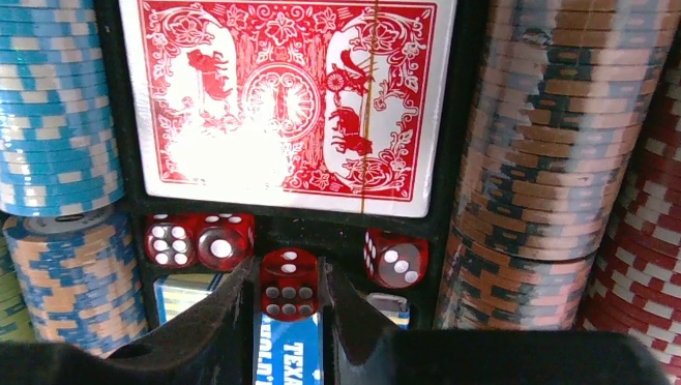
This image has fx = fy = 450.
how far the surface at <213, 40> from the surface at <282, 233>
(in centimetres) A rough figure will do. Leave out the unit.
6
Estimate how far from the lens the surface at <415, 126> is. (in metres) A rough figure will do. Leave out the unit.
0.13
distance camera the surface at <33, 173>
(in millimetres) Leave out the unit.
120
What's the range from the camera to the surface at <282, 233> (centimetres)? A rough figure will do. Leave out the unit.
15
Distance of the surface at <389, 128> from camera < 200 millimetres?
yep
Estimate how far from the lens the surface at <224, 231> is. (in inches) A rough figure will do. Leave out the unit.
6
